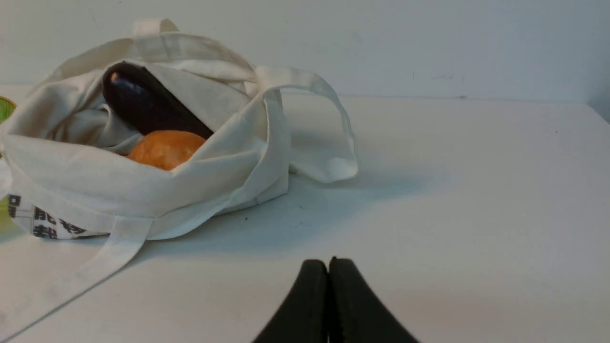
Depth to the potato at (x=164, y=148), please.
30.8 centimeters.

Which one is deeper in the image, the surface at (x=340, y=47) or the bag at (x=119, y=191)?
The surface at (x=340, y=47).

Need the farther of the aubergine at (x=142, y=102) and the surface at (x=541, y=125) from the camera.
The surface at (x=541, y=125).

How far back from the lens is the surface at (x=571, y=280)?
30.9 centimeters.

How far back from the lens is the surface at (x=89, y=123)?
36.3 centimeters.

